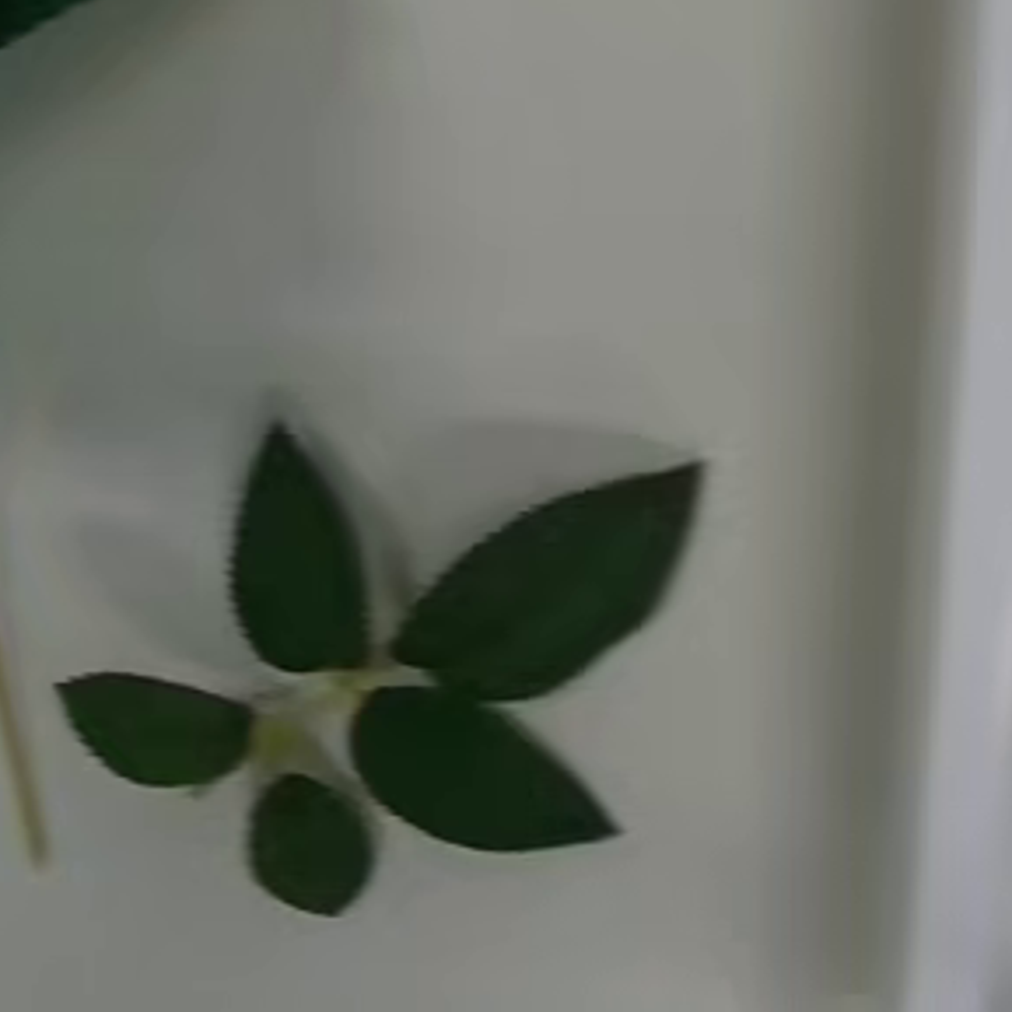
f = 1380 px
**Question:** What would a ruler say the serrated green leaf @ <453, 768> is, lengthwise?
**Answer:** I'd put the serrated green leaf @ <453, 768> at 58 mm.

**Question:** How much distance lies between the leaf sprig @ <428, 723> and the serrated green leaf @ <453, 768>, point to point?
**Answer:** Best guess: 11 mm.

